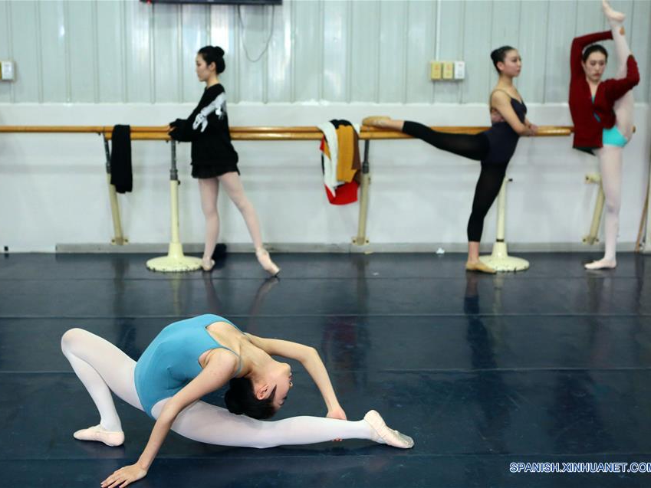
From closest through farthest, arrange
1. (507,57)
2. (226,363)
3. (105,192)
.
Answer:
(226,363) < (507,57) < (105,192)

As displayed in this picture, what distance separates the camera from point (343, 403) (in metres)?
3.07

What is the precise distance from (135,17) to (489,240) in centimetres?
326

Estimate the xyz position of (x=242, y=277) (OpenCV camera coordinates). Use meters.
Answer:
(-0.56, 0.23, 5.26)

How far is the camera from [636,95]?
244 inches

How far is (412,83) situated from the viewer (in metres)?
6.08

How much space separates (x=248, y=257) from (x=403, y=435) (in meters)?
3.43

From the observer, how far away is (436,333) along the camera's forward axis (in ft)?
13.1

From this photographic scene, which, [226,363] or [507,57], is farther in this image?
[507,57]

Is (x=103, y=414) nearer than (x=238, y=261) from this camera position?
Yes

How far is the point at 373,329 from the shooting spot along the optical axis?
409 cm

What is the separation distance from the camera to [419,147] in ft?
20.2

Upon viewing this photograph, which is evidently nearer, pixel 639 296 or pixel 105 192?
pixel 639 296

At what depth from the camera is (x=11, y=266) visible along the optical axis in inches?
221

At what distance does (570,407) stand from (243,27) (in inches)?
158

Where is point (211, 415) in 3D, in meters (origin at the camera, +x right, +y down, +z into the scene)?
(-0.38, 0.57, 2.60)

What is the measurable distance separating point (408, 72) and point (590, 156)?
1606 millimetres

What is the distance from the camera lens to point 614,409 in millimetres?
3007

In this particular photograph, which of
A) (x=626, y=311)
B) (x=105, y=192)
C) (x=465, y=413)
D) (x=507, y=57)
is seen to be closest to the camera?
(x=465, y=413)

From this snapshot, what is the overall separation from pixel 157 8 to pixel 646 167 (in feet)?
13.3

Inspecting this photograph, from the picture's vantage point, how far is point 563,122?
6.16m

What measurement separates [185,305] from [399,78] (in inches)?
104

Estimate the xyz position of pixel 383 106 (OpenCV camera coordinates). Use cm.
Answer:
(45, -108, 608)
